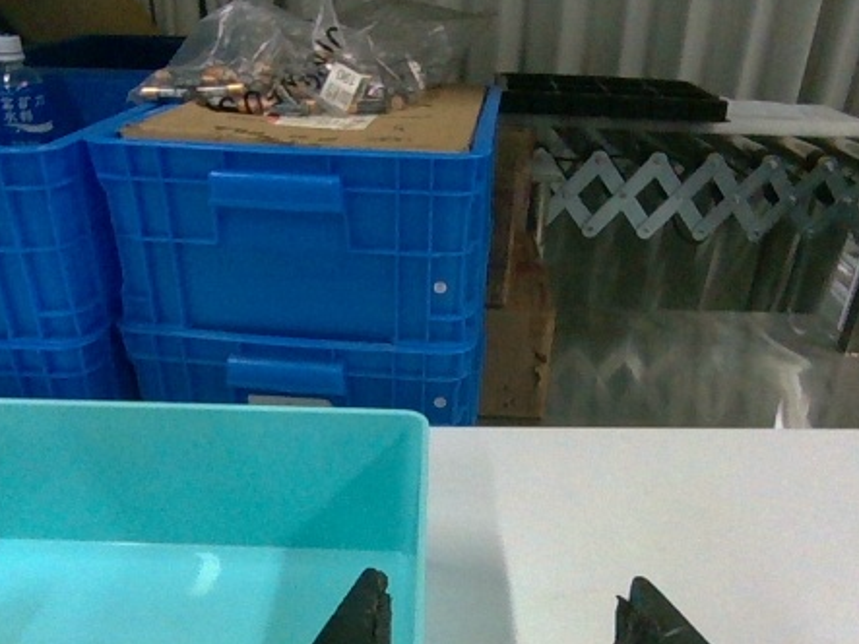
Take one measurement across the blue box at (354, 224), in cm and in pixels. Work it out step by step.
Physical span ≈ 30.7 cm
Edges: (119, 242), (490, 215)
Span in pixels = sqrt((490 - 119)^2 + (242 - 215)^2) = 372 px
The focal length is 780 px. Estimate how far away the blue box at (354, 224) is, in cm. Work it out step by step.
Distance from the camera = focal length * physical span / span in pixels = 780 * 30.7 / 372 = 64.4 cm
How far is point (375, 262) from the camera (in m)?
0.628
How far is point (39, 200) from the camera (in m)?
0.590
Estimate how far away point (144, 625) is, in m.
0.434
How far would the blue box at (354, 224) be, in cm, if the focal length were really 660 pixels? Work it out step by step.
Distance from the camera = focal length * physical span / span in pixels = 660 * 30.7 / 372 = 54.5 cm
